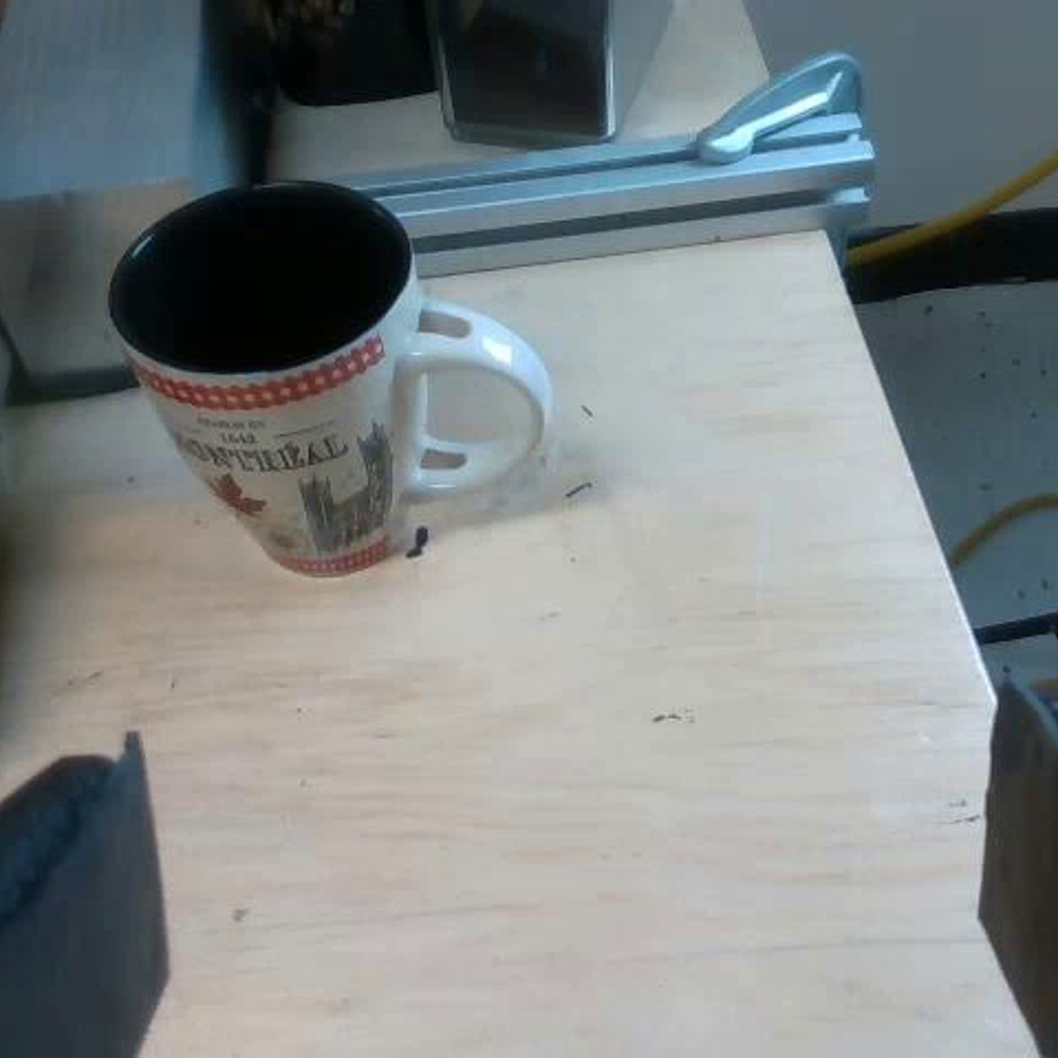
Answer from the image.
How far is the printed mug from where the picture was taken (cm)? 41.6cm.
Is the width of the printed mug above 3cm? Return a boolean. True
